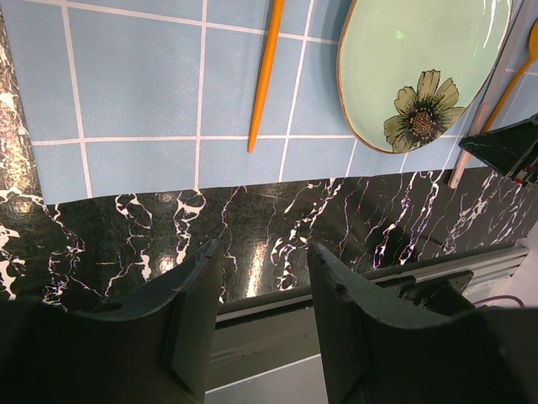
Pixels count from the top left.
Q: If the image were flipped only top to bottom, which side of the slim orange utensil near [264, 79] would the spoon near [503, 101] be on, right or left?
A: right
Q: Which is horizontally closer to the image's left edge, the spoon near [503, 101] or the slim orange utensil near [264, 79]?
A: the slim orange utensil
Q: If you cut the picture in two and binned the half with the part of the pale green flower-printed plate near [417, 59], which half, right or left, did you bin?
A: right
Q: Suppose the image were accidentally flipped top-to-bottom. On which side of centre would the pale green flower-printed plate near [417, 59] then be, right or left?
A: right
